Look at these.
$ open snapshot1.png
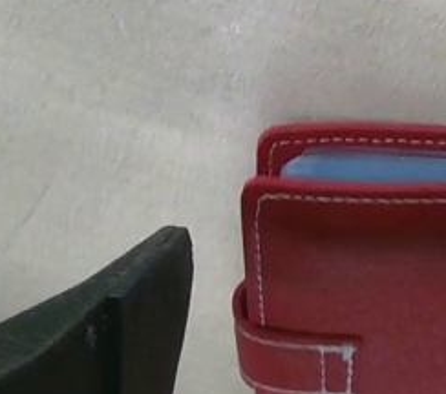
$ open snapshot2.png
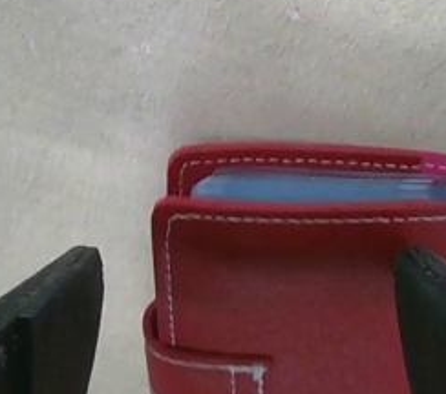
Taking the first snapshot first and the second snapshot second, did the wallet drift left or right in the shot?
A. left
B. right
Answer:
A.
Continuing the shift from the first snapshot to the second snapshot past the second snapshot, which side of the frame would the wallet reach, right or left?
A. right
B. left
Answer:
B.
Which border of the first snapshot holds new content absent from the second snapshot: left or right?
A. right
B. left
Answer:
B.
